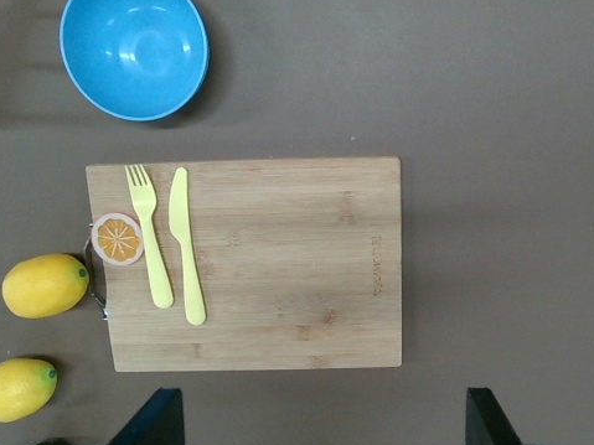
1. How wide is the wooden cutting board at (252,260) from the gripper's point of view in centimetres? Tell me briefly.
Close to 23.6 cm.
